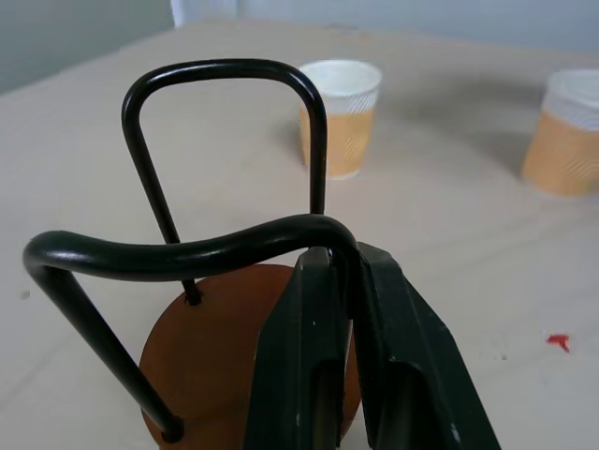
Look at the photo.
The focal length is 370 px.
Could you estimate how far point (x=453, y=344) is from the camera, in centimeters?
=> Approximately 6.3 centimeters.
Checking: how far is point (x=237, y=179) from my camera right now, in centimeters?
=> I'd say 34.1 centimeters.
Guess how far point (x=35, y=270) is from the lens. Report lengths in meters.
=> Estimated at 0.070 meters.
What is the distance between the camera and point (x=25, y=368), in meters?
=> Approximately 0.217 meters.
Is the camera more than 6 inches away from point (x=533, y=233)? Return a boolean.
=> True
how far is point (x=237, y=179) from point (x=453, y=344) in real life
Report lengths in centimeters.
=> About 29.7 centimeters.
